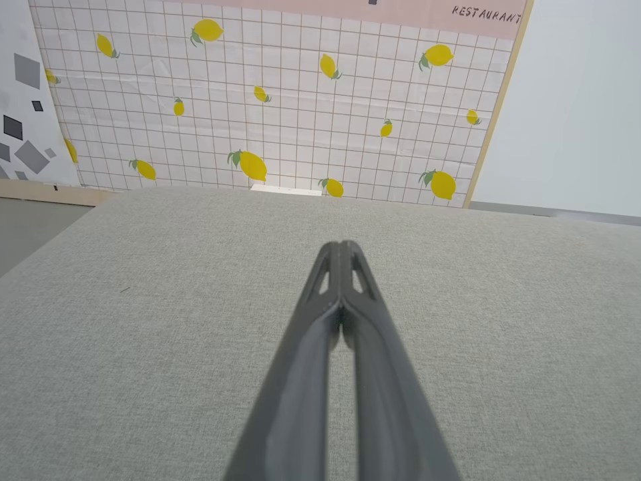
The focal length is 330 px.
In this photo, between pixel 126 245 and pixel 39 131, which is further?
pixel 39 131

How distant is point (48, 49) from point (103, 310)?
3.131 ft

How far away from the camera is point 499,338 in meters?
0.29

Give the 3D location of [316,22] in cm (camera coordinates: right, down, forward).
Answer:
(-1.1, -54.5, 79.2)

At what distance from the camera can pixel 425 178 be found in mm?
999

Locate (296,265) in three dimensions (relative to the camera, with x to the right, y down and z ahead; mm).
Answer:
(-26, 26, 354)

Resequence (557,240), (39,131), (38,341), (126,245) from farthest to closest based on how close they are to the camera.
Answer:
(39,131) > (557,240) > (126,245) > (38,341)

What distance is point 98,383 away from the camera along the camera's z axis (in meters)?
0.24

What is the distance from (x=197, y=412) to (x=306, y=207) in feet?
0.99

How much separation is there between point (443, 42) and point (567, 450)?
88.6cm

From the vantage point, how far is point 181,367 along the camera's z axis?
0.835ft

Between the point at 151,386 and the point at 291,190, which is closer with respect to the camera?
the point at 151,386

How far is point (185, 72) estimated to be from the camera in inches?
34.15

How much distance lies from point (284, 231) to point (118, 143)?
856 mm

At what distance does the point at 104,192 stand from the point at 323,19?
2.839 ft

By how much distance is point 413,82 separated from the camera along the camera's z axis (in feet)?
2.81

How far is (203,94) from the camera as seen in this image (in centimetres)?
89.7

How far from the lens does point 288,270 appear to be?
0.35m

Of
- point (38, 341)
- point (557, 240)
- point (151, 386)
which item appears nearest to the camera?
point (151, 386)

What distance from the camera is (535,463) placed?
0.21 metres

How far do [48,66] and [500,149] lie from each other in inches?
54.48

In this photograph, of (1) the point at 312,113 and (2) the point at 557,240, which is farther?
(1) the point at 312,113

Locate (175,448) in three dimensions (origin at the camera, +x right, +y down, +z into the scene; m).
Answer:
(-0.092, 0.133, 0.211)
